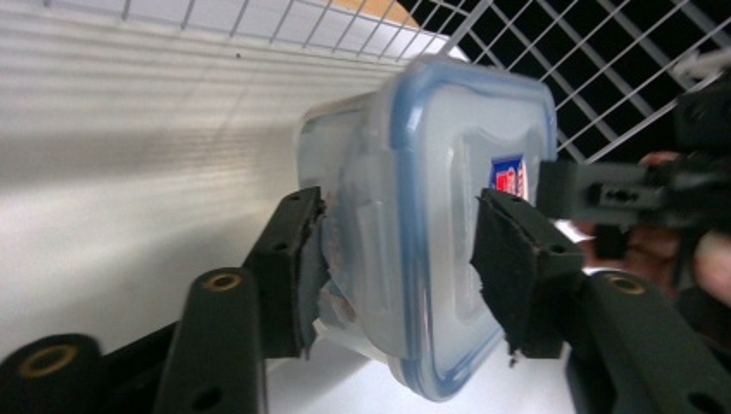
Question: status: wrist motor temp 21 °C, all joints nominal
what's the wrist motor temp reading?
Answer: 21 °C

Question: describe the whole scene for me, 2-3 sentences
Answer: Two black gripper jaws reach in from the bottom and hold a translucent plastic container with a blue-tinted edge and a small red and blue label. A pale, faintly striped surface fills the left side, and wire mesh runs across the top. On the right there's another dark mechanical part with a blurry hand near it.

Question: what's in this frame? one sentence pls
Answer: A black gripper is closed around a clear plastic container with a bluish rim, next to a white surface and some wire mesh.

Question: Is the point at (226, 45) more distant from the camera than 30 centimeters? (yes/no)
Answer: no

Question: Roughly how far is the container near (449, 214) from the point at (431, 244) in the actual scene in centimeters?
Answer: ~1.0 centimeters

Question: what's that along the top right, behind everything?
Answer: It's a light-coloured wire grid with a dark area behind it.

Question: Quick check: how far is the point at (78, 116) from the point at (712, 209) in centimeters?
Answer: ~23.0 centimeters

